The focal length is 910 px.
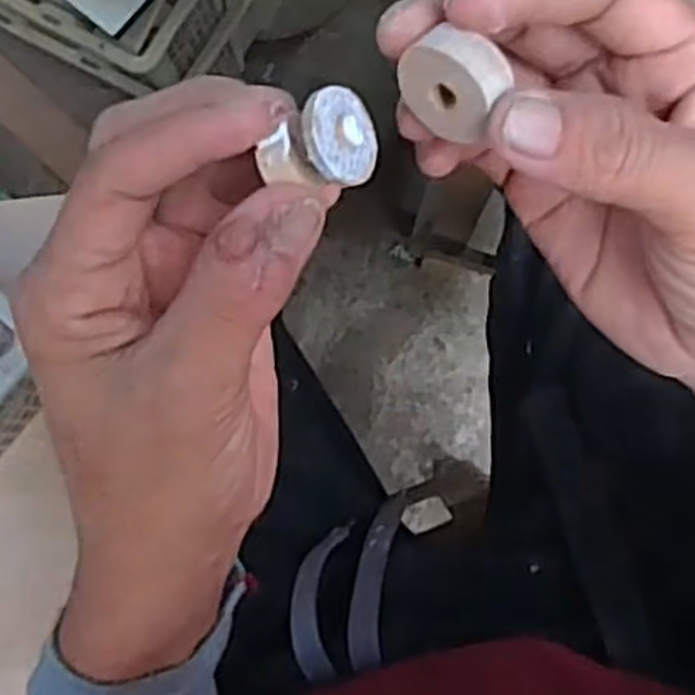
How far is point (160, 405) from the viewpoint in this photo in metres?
0.218

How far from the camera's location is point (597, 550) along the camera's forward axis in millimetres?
452

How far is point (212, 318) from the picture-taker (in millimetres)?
214

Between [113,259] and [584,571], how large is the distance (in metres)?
0.316

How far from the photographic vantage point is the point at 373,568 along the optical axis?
1.674ft

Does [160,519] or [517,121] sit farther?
[160,519]

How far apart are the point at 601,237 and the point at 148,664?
0.594 feet

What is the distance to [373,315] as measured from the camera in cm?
113.8

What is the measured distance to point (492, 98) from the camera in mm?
203

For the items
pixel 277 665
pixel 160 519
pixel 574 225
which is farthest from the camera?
pixel 277 665

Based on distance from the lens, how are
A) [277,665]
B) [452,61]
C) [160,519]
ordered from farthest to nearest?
[277,665] → [160,519] → [452,61]

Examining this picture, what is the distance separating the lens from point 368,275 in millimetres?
1133

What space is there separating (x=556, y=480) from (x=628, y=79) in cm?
26.8

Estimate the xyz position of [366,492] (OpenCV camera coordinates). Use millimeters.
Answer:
(13, 93, 607)

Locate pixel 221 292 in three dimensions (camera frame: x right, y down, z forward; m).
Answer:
(-0.029, -0.013, 0.213)

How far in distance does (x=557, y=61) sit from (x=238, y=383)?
0.120 m

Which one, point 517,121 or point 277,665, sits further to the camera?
point 277,665

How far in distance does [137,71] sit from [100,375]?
74.8 cm

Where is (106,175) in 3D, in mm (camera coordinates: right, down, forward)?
(-56, -40, 212)

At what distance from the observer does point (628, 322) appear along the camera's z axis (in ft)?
0.865

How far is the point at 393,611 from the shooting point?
484mm

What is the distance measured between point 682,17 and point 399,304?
914 mm
